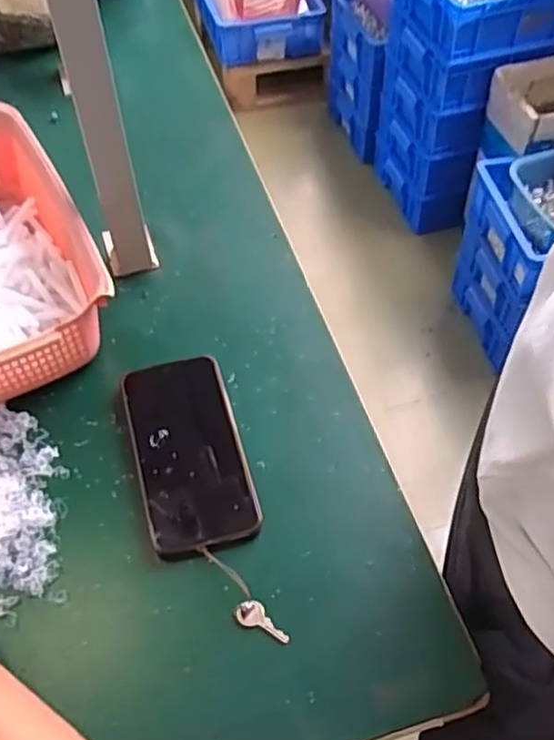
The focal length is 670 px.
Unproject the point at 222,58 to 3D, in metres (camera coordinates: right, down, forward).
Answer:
(-0.137, -0.776, 1.963)

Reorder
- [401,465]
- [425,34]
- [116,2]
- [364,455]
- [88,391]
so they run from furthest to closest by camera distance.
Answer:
[425,34] > [401,465] > [116,2] > [88,391] > [364,455]

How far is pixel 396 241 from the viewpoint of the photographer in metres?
1.74

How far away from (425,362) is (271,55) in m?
0.97

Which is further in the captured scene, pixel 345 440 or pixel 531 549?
pixel 345 440

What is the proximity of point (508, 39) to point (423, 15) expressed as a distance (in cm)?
19.2

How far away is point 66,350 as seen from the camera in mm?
512

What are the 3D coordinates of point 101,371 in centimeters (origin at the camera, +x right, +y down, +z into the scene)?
(-13.9, 0.9, 55.1)

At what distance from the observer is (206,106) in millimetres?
793

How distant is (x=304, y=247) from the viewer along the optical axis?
5.987 ft

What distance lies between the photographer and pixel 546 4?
56.34 inches

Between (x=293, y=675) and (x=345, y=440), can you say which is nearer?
(x=293, y=675)

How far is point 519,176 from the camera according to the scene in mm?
1386

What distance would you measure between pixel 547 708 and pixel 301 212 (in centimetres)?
157.8

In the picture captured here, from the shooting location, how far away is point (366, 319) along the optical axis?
66.38 inches

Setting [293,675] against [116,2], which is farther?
[116,2]

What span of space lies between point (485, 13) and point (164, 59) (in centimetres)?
83.3

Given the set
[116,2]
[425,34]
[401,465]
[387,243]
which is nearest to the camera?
[116,2]

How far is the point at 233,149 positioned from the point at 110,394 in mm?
303

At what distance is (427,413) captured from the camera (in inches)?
51.96

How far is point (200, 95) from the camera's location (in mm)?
800

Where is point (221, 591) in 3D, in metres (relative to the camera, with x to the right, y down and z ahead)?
(-0.036, 0.148, 0.422)

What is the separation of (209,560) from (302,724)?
123mm
